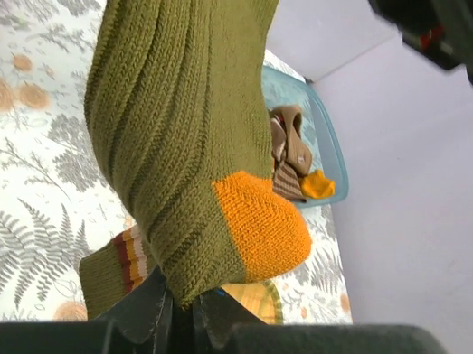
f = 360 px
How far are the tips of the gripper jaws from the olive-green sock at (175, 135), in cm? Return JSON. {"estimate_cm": 6.9}
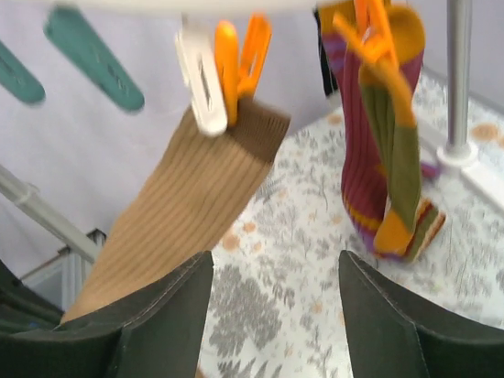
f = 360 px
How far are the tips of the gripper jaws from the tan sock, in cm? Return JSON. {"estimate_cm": 9.6}
